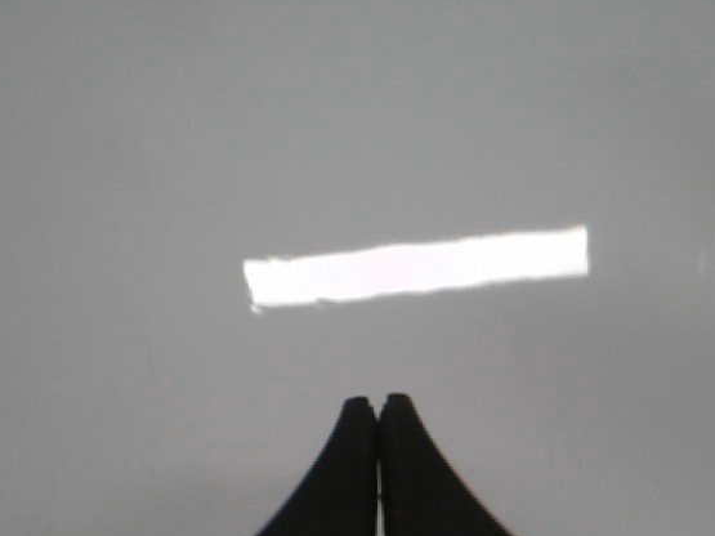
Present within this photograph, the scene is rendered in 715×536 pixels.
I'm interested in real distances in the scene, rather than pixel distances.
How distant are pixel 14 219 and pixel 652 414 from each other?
0.270m

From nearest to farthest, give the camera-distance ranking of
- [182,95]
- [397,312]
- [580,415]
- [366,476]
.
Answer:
1. [366,476]
2. [580,415]
3. [397,312]
4. [182,95]

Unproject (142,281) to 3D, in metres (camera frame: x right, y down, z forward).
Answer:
(-0.088, 0.006, 0.263)

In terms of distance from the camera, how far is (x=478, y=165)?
281 millimetres

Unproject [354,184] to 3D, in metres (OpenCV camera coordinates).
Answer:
(-0.001, -0.037, 0.280)

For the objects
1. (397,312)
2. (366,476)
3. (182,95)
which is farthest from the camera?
(182,95)

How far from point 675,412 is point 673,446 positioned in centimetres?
1.2

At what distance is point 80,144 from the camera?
29.3cm

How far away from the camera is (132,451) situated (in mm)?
230

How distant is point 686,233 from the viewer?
0.845 ft

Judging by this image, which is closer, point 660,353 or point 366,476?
point 366,476

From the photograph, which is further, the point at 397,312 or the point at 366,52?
the point at 366,52

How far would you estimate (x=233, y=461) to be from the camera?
8.90 inches

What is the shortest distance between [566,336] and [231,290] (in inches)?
5.26

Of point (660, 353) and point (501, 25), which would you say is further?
point (501, 25)

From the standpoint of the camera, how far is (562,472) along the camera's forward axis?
21.7cm

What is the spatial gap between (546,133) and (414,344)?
0.121m

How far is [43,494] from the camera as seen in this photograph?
225 mm

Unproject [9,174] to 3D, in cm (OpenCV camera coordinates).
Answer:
(-15.7, -4.2, 29.2)

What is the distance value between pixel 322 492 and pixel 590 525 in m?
0.162

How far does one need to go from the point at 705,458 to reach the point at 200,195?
22.3 centimetres

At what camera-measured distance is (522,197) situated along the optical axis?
0.271 m

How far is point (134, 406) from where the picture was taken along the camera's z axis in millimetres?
238
